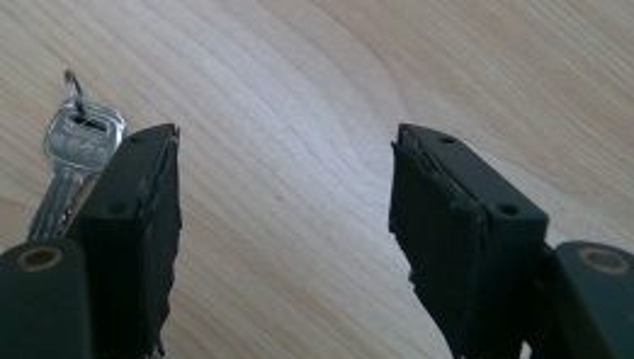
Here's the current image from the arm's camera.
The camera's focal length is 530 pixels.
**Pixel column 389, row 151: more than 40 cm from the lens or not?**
No.

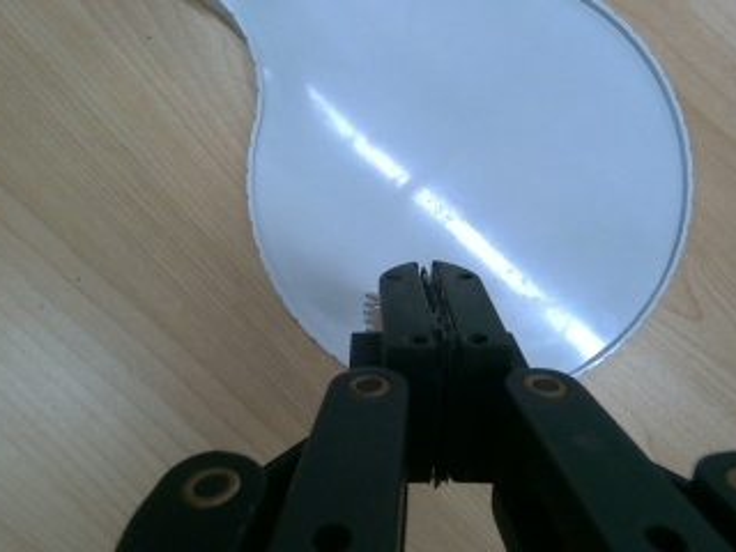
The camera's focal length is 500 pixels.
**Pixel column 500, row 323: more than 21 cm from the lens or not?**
No.

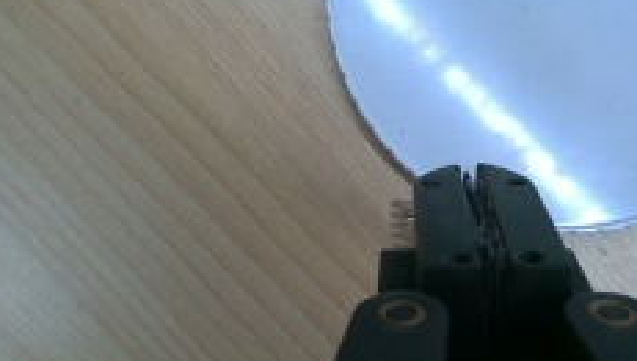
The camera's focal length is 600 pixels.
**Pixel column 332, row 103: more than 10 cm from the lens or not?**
Yes.

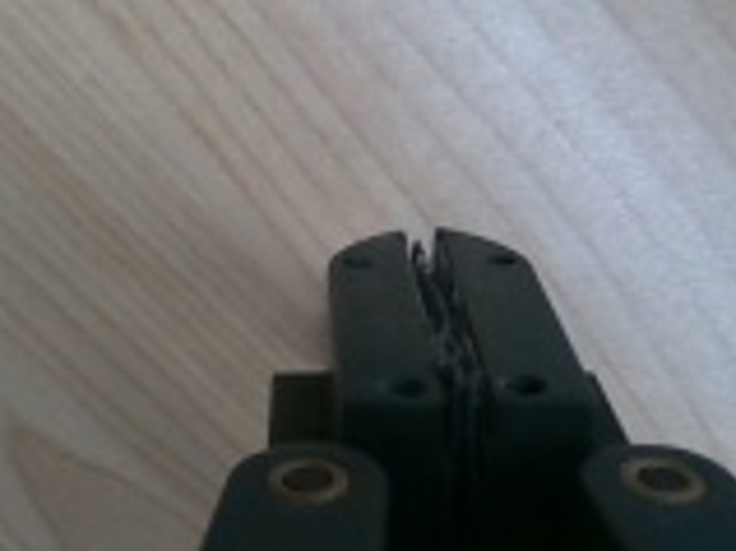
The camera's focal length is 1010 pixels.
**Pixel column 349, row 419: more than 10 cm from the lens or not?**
No.

